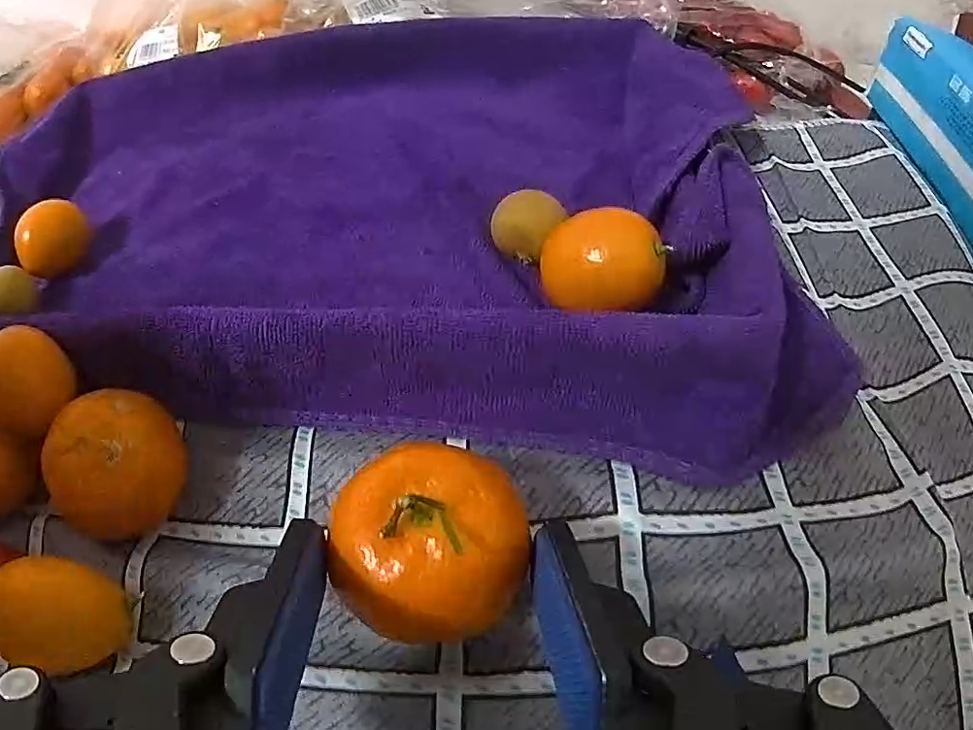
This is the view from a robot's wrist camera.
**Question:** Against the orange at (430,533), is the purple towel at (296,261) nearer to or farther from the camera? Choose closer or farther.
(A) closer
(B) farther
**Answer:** (B)

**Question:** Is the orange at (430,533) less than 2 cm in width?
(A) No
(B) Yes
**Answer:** (A)

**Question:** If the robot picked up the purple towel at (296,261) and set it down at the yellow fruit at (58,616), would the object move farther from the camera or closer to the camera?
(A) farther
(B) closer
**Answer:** (B)

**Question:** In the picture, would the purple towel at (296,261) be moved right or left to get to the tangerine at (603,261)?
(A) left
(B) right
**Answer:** (B)

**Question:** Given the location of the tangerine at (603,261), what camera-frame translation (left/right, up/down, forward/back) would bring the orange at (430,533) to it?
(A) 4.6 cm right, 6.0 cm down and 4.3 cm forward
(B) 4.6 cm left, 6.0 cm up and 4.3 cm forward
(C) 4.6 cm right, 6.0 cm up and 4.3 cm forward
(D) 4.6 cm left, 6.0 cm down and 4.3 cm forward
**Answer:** (C)

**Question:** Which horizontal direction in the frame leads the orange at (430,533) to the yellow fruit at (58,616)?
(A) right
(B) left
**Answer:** (B)

